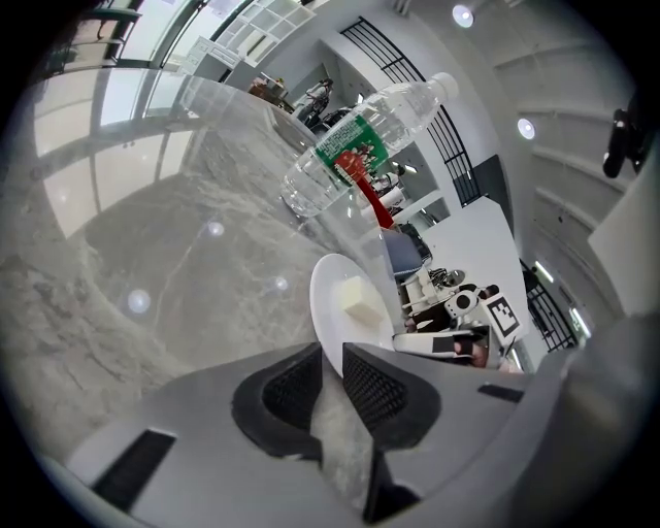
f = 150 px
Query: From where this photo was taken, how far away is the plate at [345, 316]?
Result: 5.9 inches
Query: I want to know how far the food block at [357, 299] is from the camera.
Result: 5.8 inches
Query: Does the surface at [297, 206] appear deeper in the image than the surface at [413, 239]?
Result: no
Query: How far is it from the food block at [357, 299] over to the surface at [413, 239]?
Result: 166.1 inches
